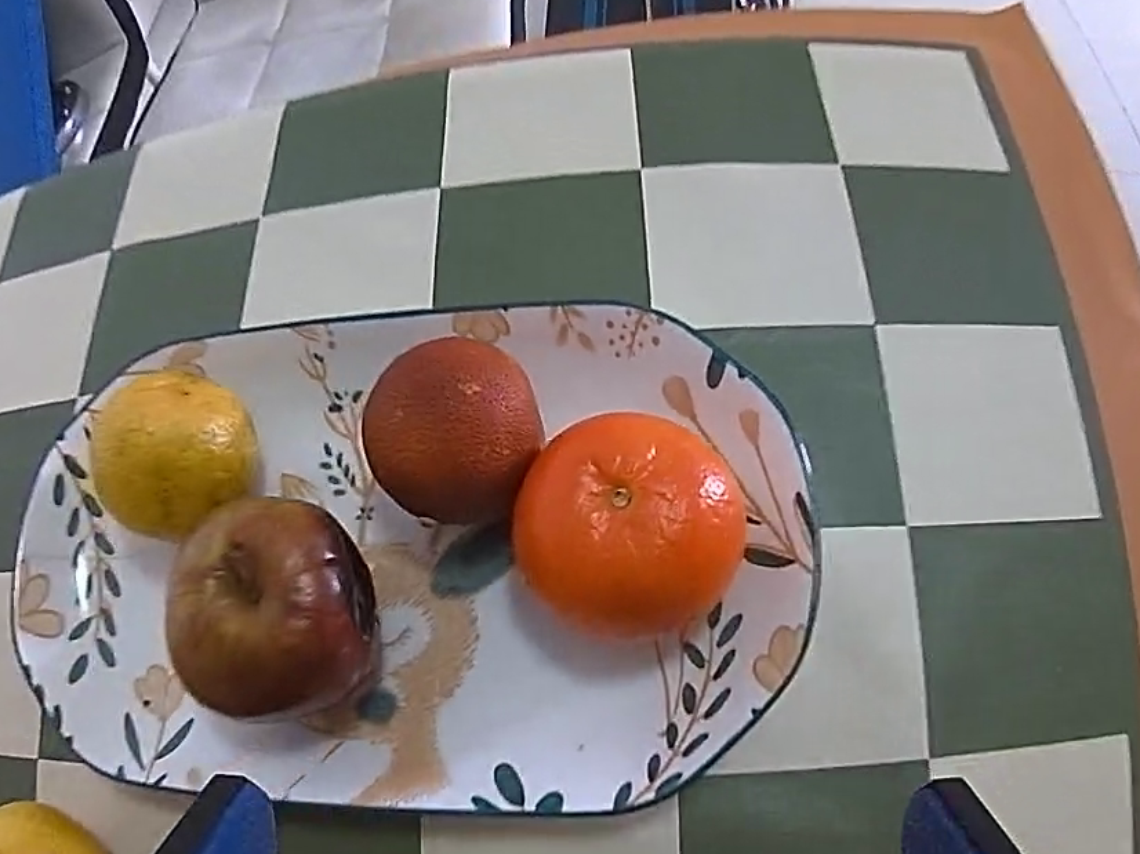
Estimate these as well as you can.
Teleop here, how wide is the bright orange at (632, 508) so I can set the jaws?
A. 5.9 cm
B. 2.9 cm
A
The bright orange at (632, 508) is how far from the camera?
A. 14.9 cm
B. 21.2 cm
B
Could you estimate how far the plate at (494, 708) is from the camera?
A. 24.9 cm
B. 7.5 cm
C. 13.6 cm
A
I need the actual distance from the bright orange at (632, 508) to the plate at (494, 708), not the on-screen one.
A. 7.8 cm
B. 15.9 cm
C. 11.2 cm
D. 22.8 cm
A
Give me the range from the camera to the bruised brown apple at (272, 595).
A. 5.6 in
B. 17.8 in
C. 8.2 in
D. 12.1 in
C
